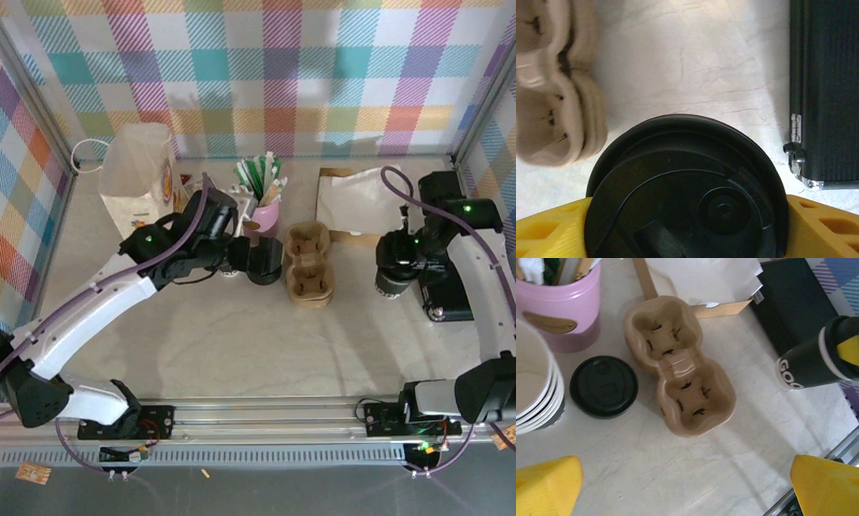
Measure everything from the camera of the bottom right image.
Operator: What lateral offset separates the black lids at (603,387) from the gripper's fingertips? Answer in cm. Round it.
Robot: 11 left
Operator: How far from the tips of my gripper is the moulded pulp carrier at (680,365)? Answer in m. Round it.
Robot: 0.22
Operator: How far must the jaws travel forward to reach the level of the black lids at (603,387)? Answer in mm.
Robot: 183
